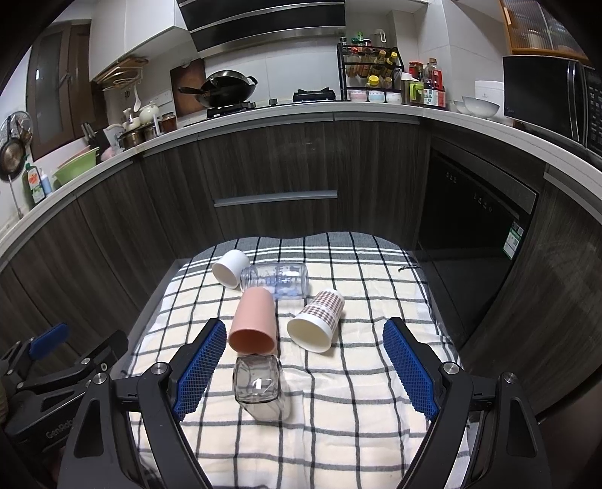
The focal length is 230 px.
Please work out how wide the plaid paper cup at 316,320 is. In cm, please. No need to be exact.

6 centimetres

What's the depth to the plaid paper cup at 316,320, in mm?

323 millimetres

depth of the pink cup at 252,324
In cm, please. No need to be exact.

32 centimetres

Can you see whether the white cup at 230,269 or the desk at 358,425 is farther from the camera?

the white cup

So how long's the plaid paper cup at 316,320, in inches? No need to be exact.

4 inches

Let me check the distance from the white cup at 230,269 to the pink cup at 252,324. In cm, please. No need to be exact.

16 centimetres

